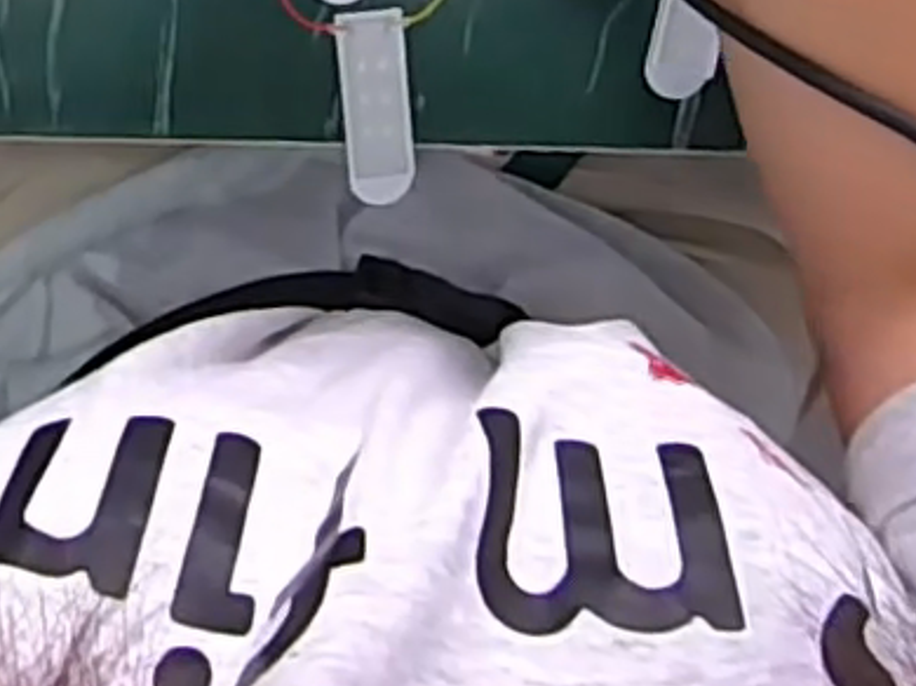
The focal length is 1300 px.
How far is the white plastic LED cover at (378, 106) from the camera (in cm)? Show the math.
Opposite edges: (367, 11), (382, 205)
True size ≈ 5.8 cm
Size in the image = √((382 − 367)² + (205 − 11)²) = 195 px
Depth = focal length × true size ÷ size in the image = 1300 × 5.8 ÷ 195 = 38.7 cm
